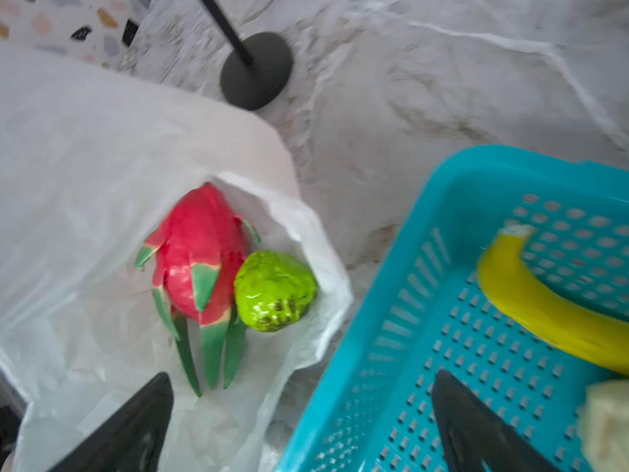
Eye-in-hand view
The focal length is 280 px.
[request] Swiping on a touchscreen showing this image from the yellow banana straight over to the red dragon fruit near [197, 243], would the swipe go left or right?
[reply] left
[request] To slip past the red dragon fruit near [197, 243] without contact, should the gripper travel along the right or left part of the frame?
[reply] right
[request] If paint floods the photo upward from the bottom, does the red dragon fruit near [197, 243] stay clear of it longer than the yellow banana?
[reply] yes
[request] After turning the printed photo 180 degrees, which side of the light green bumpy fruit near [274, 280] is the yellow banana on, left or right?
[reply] left
